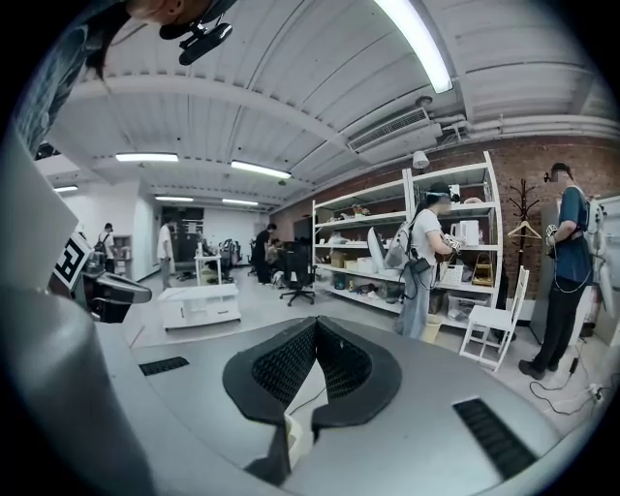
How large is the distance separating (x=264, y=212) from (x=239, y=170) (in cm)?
319.0

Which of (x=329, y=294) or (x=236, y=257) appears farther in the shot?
(x=236, y=257)

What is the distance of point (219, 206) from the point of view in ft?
17.020

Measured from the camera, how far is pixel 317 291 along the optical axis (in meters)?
3.057

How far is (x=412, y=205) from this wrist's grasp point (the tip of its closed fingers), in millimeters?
1884

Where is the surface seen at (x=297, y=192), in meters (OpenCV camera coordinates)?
(-0.667, -1.909, 4.745)

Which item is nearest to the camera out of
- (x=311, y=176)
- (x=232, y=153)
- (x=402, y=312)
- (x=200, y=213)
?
(x=402, y=312)

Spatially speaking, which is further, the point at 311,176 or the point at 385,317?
the point at 311,176

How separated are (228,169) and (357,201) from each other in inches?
116.23

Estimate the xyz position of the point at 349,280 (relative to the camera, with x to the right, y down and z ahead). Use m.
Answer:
(0.598, 0.604, 2.701)

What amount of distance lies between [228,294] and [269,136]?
2501mm

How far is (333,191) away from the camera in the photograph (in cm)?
341.8

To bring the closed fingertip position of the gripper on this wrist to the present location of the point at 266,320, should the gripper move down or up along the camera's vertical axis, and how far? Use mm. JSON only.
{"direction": "down", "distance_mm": 904}

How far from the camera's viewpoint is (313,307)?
2256 millimetres

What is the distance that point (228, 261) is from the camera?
10.974ft

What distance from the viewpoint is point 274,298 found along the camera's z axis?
101.40 inches

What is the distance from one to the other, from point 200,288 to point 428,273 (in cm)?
261.2

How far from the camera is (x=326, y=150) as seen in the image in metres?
2.495

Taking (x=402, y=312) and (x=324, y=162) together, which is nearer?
(x=402, y=312)

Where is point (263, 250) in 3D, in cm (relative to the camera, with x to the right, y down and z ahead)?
(-124.8, 4.3, 328.9)

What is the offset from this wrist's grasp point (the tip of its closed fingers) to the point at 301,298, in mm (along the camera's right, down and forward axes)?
(-287, 881, 2518)

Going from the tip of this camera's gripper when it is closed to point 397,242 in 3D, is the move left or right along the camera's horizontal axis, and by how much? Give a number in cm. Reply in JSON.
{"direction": "right", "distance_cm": 69.8}

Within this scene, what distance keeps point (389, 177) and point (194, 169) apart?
435.3 centimetres

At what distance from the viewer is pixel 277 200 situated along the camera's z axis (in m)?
5.319

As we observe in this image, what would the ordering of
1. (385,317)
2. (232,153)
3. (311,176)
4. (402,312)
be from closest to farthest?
(402,312) → (385,317) → (232,153) → (311,176)

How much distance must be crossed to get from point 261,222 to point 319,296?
472.0 centimetres

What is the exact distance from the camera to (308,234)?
11.705 ft
